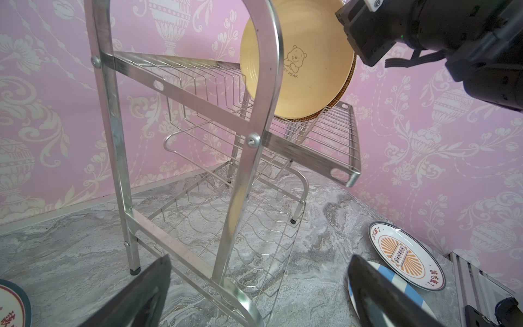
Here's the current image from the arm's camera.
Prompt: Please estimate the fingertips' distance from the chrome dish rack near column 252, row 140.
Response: 70mm

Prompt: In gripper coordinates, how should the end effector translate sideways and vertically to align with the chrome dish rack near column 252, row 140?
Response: left: 5mm, up: 43mm

